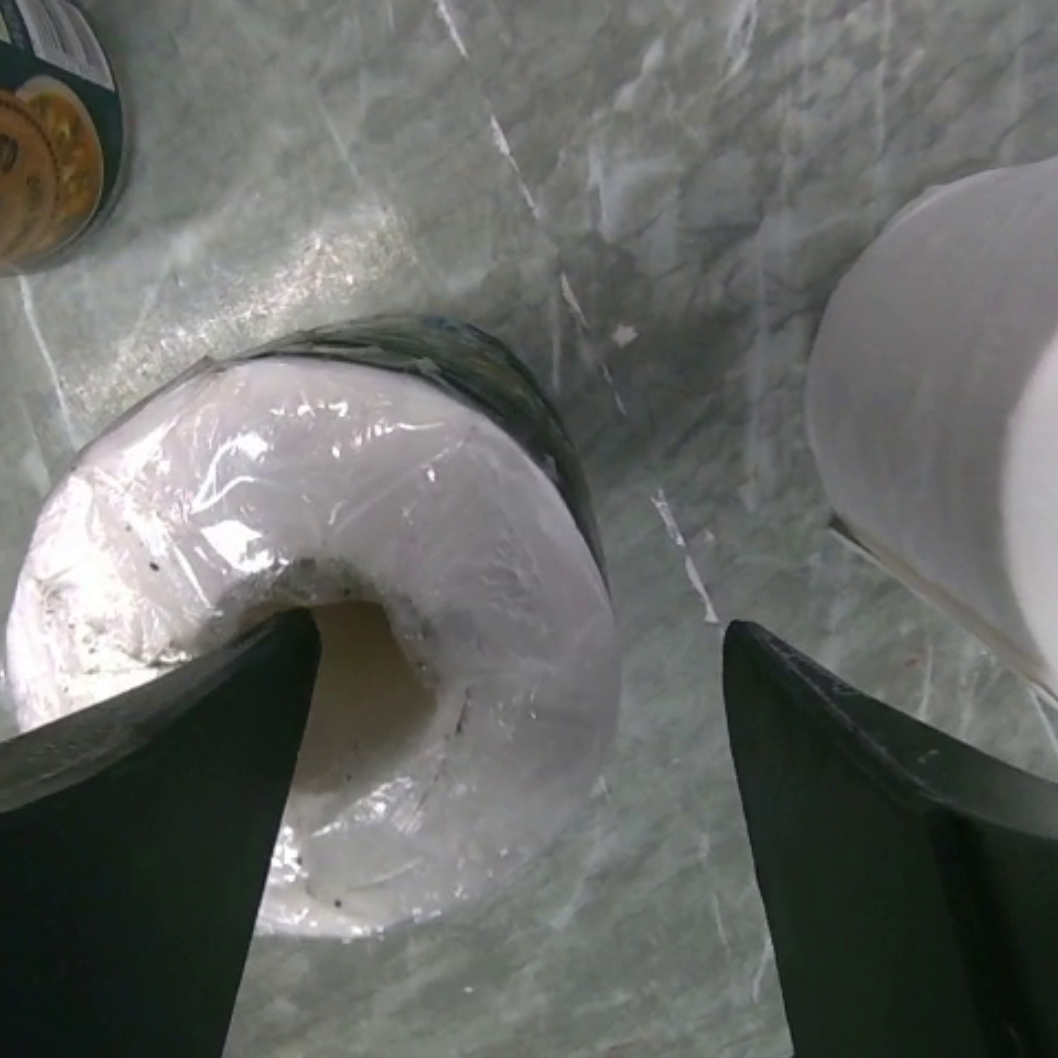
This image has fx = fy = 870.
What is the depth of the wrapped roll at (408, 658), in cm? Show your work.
Real size ≈ 9.2 cm
Endpoints: (124, 419), (579, 803)
Size in the image = √((579 − 124)² + (803 − 419)²) = 595 px
Depth = focal length × real size ÷ size in the image = 870 × 9.2 ÷ 595 = 13.5 cm
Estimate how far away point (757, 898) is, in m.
0.28
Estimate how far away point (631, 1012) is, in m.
0.29
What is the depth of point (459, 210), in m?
0.21
